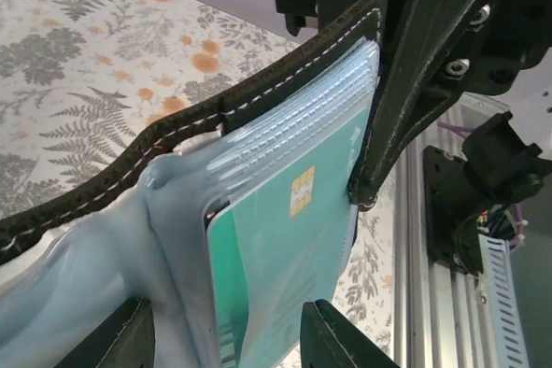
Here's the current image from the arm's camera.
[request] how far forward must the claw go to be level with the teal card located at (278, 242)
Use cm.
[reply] 0.6 cm.
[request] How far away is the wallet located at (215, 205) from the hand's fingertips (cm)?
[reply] 3.6 cm.
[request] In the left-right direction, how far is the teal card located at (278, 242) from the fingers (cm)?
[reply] Right: 1.1 cm.
